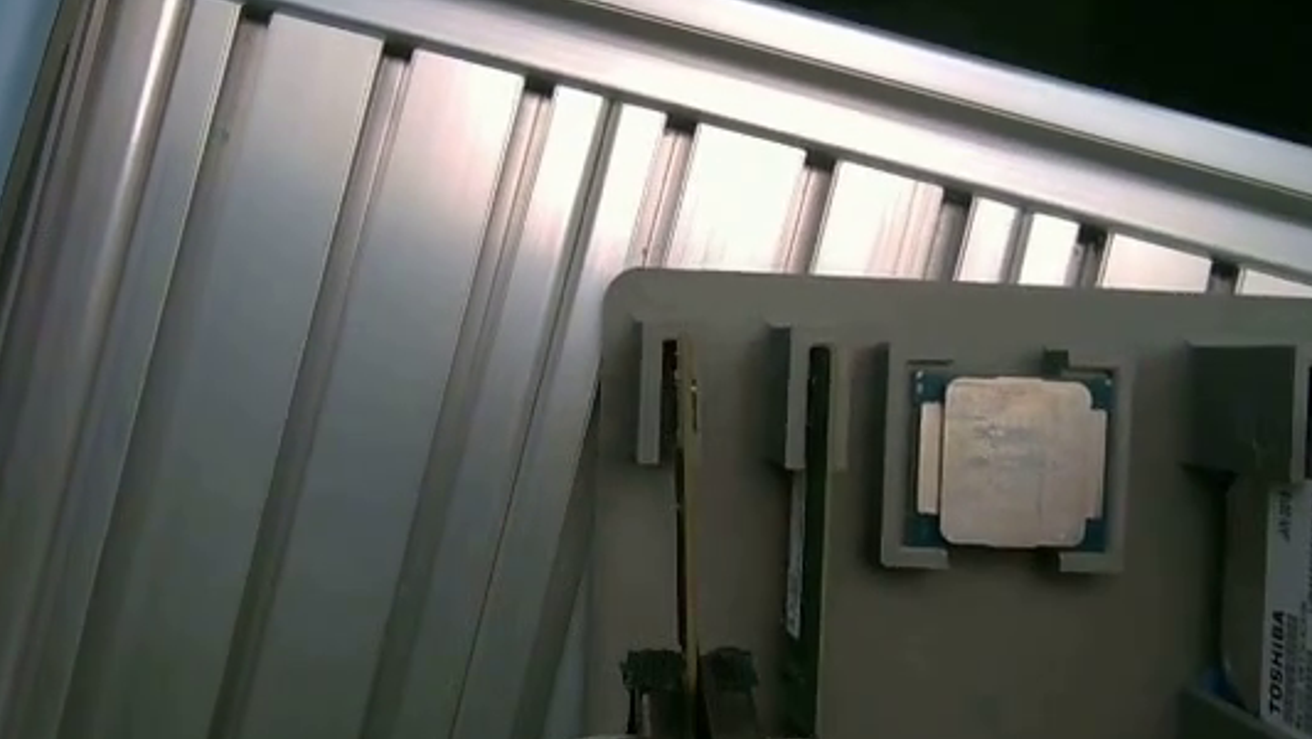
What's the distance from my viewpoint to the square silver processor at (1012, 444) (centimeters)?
About 24.8 centimeters
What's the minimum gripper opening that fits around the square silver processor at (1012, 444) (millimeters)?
About 49 millimeters
